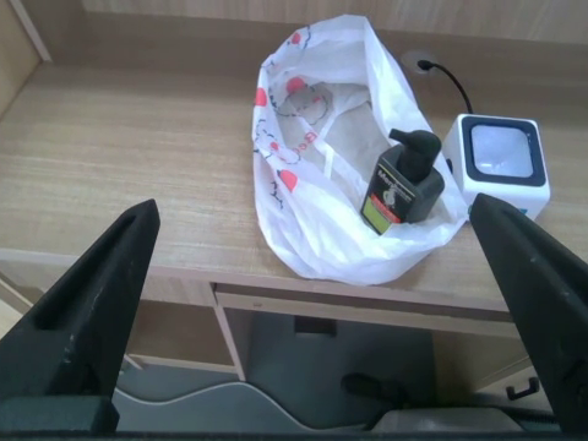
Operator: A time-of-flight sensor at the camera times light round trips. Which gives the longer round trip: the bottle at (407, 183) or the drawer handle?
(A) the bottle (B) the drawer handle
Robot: B
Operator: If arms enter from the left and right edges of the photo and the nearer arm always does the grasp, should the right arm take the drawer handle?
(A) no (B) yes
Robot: B
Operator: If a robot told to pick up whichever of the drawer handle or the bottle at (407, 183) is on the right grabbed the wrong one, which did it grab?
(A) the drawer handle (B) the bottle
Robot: B
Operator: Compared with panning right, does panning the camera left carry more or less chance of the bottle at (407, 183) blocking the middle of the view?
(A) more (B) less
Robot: B
